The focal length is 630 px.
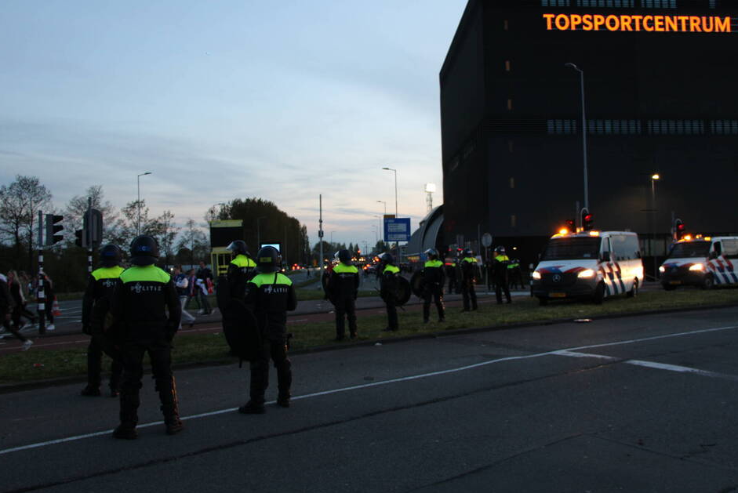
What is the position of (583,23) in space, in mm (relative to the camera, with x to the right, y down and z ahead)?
(18001, -18790, 52611)

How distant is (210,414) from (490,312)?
11.4m

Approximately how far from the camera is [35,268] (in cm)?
4282

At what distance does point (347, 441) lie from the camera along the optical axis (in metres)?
5.49

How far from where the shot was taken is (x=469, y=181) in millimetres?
60294

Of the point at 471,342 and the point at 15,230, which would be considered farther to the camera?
the point at 15,230

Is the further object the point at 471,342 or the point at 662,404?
the point at 471,342

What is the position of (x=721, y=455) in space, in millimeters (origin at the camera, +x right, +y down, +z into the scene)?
(2749, 1631, 4893)

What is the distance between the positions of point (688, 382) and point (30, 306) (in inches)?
1194

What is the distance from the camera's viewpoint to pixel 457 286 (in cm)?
2758

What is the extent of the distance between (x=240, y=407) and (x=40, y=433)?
192cm

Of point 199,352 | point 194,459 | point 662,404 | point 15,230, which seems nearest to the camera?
point 194,459

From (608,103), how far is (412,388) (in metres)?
51.0

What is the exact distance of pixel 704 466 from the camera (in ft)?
15.3

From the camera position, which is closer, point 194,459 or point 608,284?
point 194,459

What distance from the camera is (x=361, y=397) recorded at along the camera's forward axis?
719 cm

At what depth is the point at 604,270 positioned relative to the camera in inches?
745

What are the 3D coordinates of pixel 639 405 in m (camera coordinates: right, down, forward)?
(2.79, 1.64, 6.47)

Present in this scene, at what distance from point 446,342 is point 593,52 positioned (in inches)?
1894

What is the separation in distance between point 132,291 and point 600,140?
5221 cm

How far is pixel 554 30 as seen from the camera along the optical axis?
172 feet

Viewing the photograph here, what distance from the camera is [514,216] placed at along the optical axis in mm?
51752

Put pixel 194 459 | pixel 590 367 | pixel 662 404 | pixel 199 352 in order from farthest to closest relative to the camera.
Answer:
pixel 199 352
pixel 590 367
pixel 662 404
pixel 194 459
